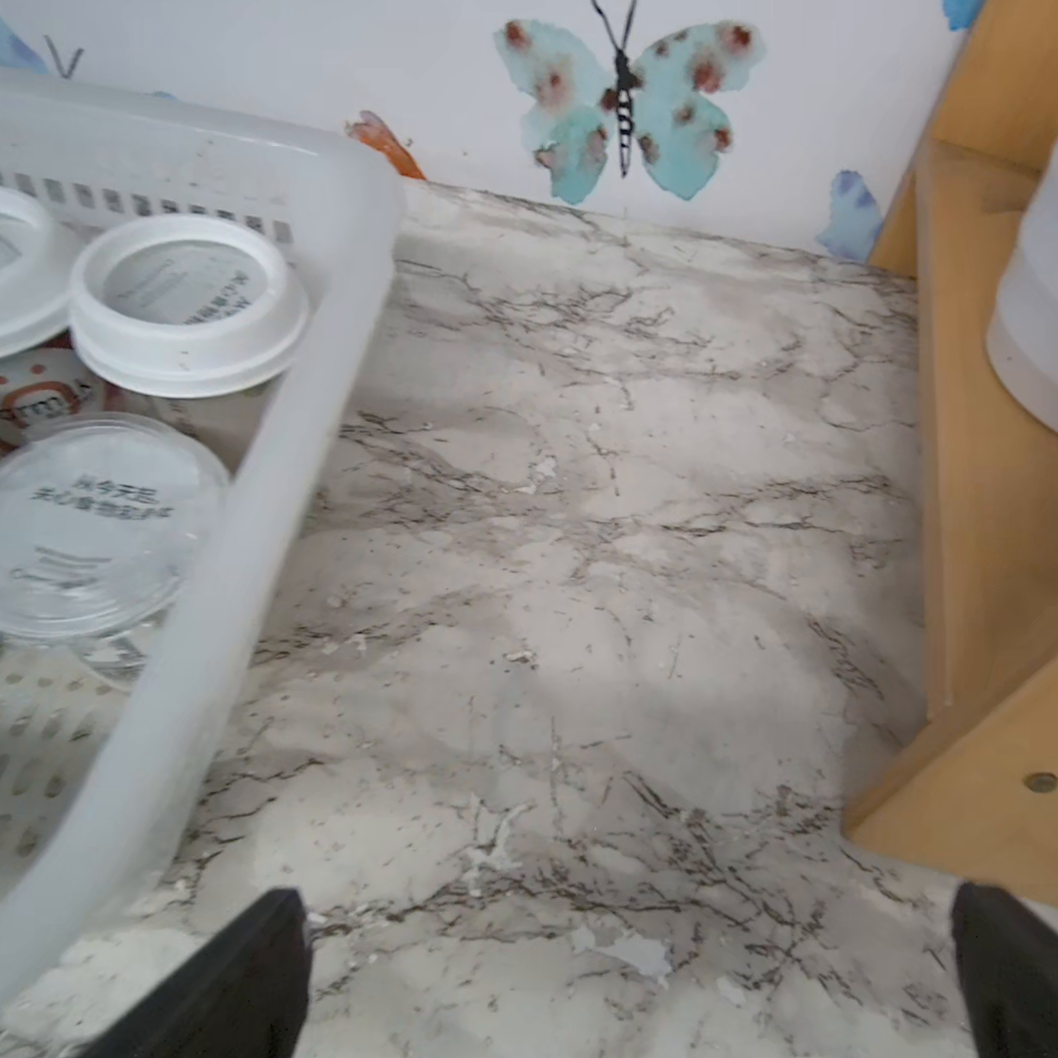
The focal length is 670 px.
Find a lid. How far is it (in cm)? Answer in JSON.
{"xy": [80, 527], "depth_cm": 19.6}
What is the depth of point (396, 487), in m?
0.296
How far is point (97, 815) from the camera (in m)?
0.119
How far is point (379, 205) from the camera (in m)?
0.229
